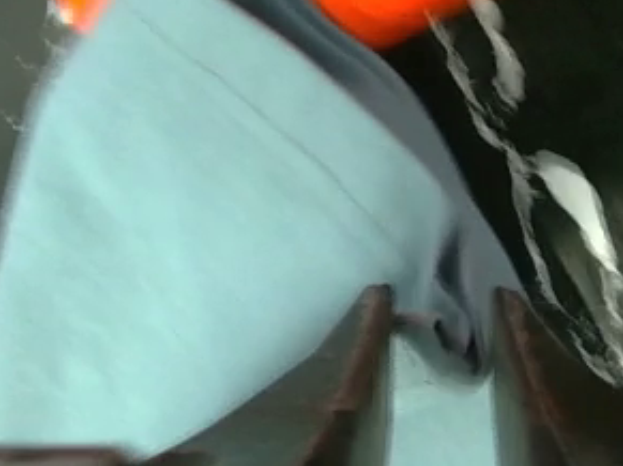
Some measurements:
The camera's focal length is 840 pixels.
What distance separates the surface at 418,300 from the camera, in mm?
I'd estimate 159 mm.
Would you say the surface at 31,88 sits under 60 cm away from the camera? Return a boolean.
true
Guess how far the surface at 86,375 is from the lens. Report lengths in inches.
Looks like 9.1 in.
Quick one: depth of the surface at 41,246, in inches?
Maybe 8.6 in.
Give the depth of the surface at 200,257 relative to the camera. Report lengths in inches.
Depth: 7.5 in.
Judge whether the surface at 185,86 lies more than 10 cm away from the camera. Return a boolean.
true
